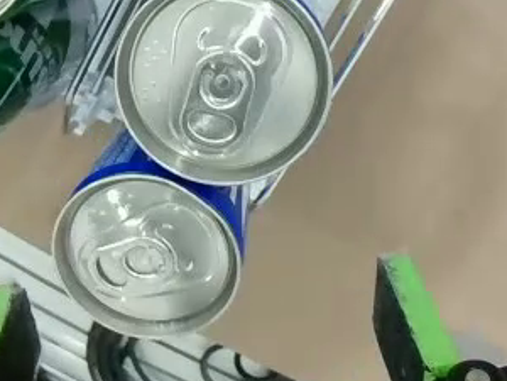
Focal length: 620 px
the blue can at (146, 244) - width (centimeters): 5.0
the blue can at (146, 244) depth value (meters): 0.156
